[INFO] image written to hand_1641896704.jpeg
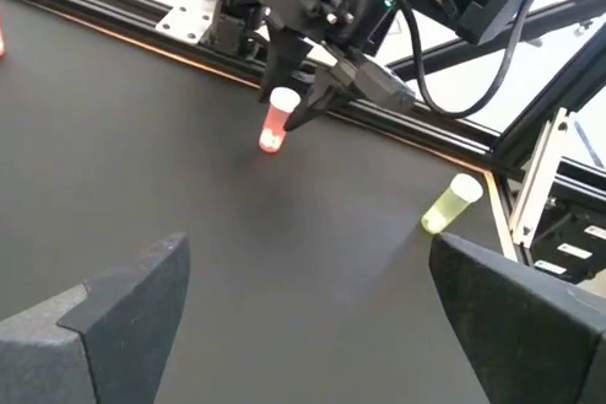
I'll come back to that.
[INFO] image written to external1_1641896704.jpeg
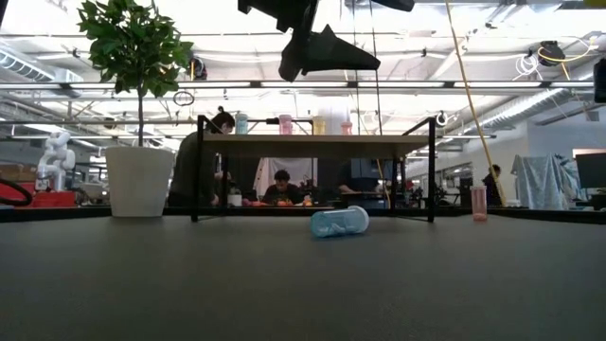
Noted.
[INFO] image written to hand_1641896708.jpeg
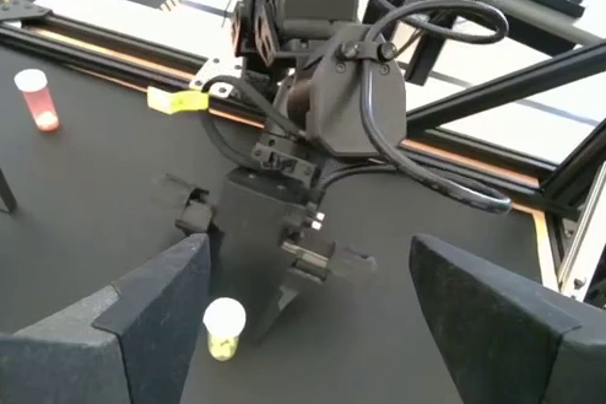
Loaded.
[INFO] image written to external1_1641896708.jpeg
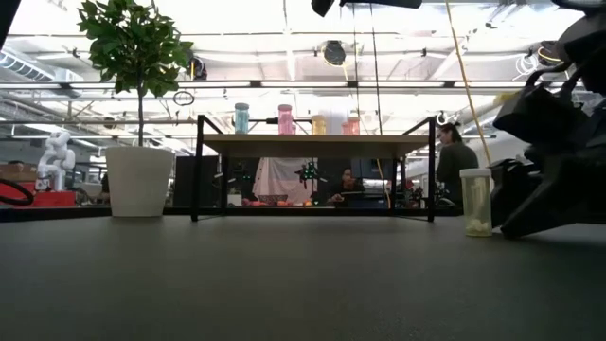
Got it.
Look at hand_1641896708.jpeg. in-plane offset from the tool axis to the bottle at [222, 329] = Left: 4 cm / down: 12 cm.
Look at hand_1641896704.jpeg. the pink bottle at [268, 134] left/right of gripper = Left.
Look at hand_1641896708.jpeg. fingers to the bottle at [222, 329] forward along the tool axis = 12 cm.
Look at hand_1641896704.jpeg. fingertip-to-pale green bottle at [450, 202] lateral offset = Right: 15 cm.
